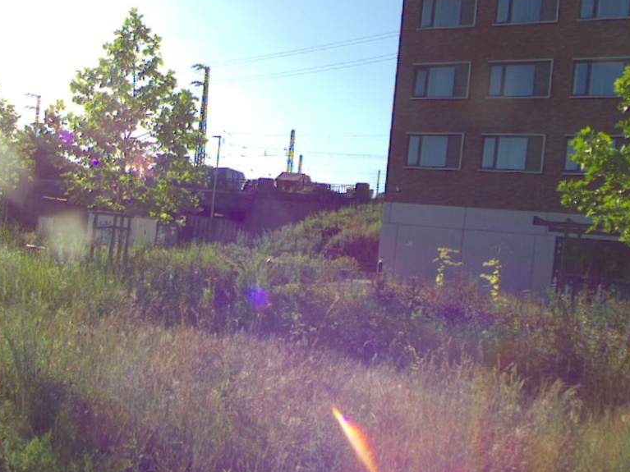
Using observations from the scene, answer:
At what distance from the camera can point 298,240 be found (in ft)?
164

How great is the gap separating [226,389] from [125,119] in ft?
31.6

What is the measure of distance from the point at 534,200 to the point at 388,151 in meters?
6.52

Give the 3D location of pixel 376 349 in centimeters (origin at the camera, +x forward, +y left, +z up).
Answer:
(887, -62, -116)

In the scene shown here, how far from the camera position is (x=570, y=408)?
669 centimetres

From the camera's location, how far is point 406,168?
124ft

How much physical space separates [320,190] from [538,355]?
4788cm

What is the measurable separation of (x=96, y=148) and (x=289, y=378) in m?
9.12

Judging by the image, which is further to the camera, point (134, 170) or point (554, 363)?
point (134, 170)

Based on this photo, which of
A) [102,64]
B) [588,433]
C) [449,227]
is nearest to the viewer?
[588,433]

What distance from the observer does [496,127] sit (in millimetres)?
36415

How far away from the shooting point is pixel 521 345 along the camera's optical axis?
882 centimetres

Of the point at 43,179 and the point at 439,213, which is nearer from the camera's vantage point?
the point at 439,213

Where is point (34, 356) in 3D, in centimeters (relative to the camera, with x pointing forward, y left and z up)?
(561, 202, -84)

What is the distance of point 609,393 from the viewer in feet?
25.3

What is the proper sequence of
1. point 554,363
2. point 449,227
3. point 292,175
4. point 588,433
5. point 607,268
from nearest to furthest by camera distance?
point 588,433
point 554,363
point 607,268
point 449,227
point 292,175

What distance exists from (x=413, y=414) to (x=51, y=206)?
220ft

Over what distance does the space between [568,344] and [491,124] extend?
29.4 metres

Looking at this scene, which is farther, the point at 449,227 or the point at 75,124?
the point at 449,227

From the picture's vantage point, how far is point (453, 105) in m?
37.2

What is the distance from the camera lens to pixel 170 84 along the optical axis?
54.3 feet

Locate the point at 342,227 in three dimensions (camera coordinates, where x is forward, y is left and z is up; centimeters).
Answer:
(5023, -144, 49)

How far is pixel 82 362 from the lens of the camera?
6.63 metres
